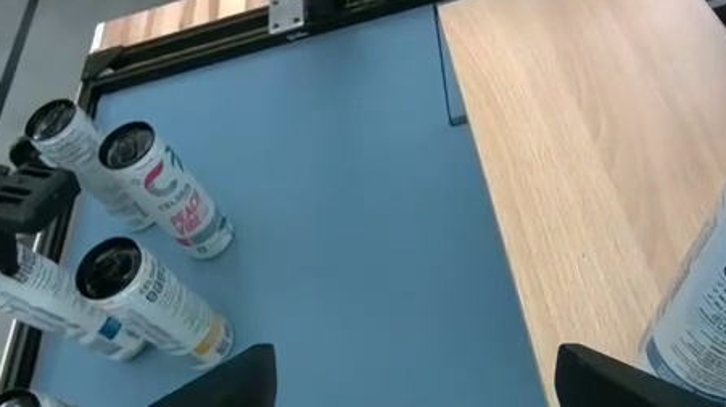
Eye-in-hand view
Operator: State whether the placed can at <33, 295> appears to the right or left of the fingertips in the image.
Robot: left
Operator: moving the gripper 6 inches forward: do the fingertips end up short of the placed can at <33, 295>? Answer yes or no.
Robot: Yes.
